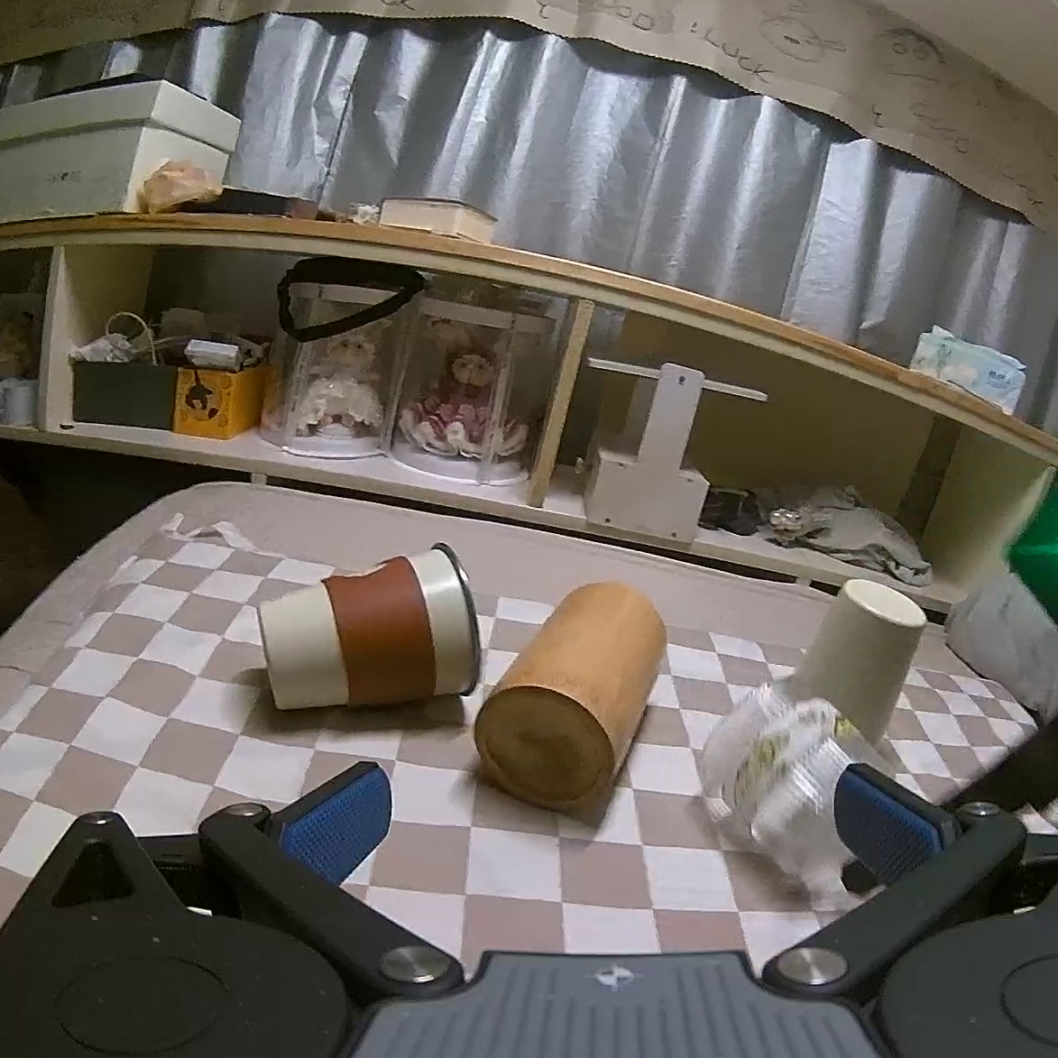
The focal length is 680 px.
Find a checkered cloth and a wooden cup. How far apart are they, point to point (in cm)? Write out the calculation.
Checkered cloth: at (163, 675), depth ≈ 29.9 cm
Wooden cup: at (568, 692), depth ≈ 28.2 cm
Gap across the image ≈ 21.9 cm
Depth gap = 29.9 - 28.2 = 1.7 cm
Total distance = √(gap across the image² + depth gap²) = √(21.9² + 1.7²) = 22.0 cm
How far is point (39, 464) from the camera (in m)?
0.671
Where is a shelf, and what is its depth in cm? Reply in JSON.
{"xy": [615, 279], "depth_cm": 64.9}
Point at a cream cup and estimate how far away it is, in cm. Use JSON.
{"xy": [863, 667], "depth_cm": 36.5}
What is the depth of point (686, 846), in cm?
30.7
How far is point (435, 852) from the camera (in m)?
0.264
